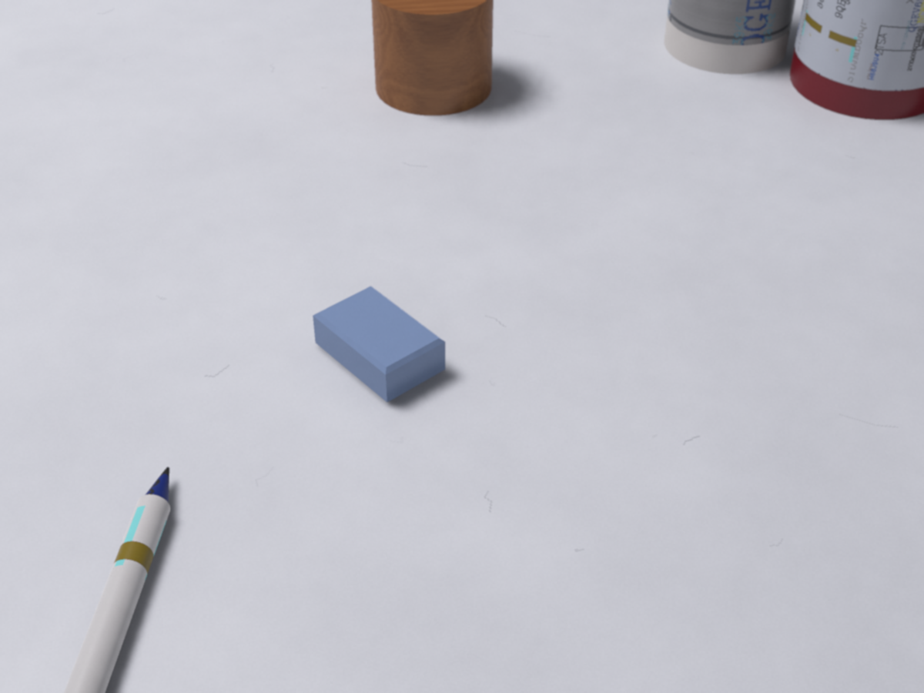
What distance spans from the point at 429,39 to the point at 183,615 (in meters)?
0.288

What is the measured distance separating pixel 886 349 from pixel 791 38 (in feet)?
0.787

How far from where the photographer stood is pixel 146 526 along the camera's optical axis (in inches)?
14.35

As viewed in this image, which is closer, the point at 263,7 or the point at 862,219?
the point at 862,219

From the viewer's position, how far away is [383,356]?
0.414 meters

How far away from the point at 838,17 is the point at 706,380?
8.21 inches

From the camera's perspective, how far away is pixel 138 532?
36.2 centimetres

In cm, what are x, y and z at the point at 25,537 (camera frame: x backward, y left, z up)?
(-37.4, 13.1, -5.7)

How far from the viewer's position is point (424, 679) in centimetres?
33.6

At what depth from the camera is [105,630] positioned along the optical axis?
0.336 metres

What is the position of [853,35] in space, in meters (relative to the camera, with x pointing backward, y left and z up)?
(-0.541, -0.170, 0.135)

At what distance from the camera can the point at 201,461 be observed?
0.398 m

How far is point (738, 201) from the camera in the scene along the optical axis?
51.2 cm

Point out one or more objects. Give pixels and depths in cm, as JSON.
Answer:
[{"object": "block", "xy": [379, 343], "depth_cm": 41.9}]

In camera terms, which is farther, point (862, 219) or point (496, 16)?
point (496, 16)

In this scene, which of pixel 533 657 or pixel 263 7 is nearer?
pixel 533 657

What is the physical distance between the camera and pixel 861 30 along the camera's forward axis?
53.8 cm

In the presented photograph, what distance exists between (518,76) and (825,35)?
0.461ft
